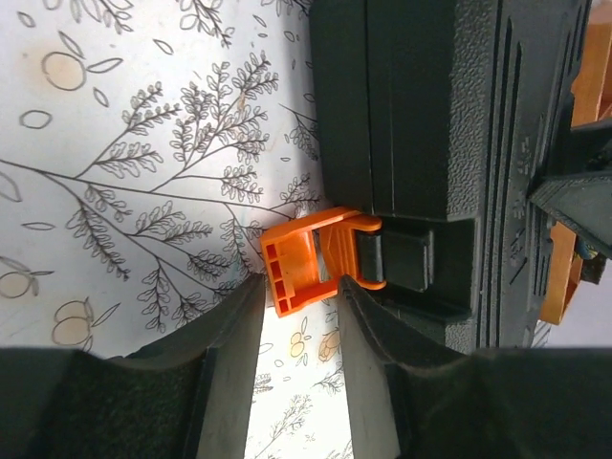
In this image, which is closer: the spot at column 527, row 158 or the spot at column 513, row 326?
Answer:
the spot at column 527, row 158
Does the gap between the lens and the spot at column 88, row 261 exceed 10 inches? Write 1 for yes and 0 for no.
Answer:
0
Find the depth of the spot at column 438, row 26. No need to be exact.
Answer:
4 inches
